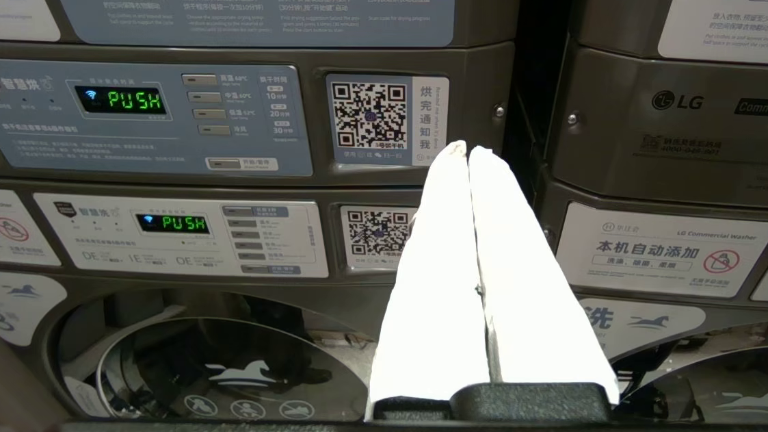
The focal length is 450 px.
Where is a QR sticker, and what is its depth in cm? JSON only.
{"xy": [369, 104], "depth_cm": 37.7}
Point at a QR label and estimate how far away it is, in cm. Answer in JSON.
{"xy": [375, 224], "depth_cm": 45.6}
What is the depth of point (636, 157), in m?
0.391
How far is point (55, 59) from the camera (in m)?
0.354
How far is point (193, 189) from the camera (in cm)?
42.5
